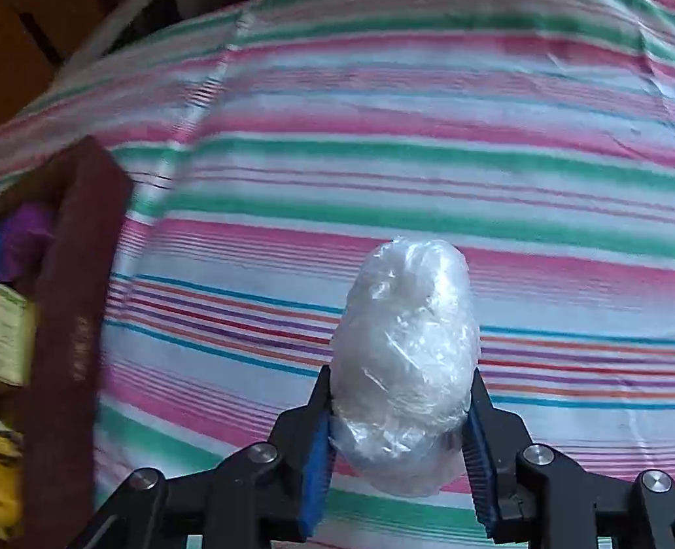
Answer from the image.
How far from the camera would you say the surface at column 460, row 150 is (mm)? -> 204 mm
Distance from the surface at column 460, row 150 to the surface at column 104, row 250 (mm)? -> 223 mm
Does the surface at column 464, row 313 sit beyond the 200 mm mark from the camera? Reply YES or NO. -> NO
How far is the surface at column 354, row 296 from where the picture was taken (mm)? -> 112 mm
Can you tell if the surface at column 97, row 487 is closer to the camera than the surface at column 136, row 176? Reply YES or NO. -> YES
Please report the distance between the lens and the surface at column 104, row 250. (Unit: mm) -> 226 mm
